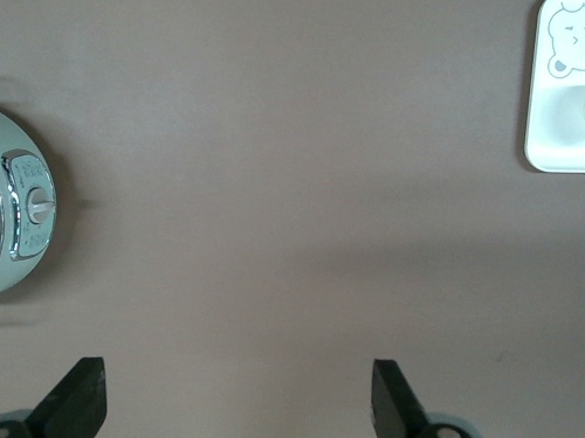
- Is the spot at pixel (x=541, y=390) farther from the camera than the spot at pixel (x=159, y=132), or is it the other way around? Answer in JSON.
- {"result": "spot at pixel (x=541, y=390)"}
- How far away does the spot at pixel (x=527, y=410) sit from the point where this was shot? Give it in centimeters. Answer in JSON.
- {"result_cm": 65.4}
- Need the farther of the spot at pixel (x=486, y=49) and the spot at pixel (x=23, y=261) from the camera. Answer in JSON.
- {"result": "spot at pixel (x=486, y=49)"}
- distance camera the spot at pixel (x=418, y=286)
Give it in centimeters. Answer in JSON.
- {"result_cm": 61.4}
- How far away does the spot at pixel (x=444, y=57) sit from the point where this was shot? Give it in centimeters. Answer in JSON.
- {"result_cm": 56.8}
